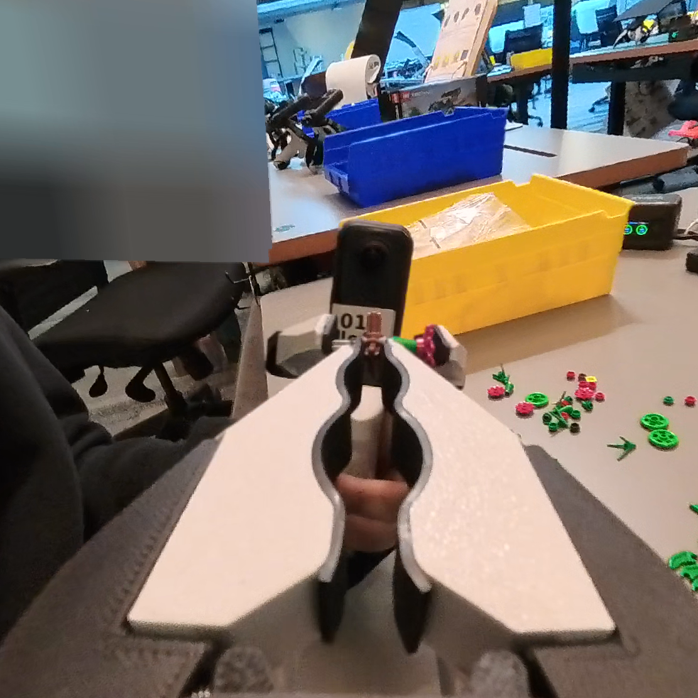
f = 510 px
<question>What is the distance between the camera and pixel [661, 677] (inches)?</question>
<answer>2.1 in</answer>
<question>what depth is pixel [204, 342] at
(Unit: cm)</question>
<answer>191.1 cm</answer>
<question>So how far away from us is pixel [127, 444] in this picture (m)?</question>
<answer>0.366 m</answer>
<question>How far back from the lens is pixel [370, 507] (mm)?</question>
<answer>239 mm</answer>
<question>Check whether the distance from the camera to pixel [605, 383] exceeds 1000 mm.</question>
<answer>no</answer>
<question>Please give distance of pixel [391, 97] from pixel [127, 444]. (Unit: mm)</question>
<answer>1148 mm</answer>
